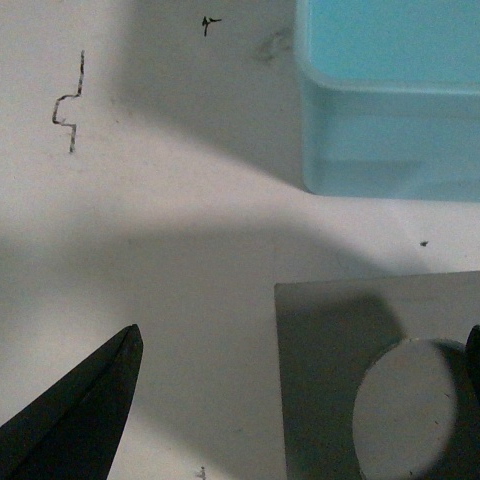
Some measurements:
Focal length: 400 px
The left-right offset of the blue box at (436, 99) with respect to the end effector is 4.3 cm to the right.
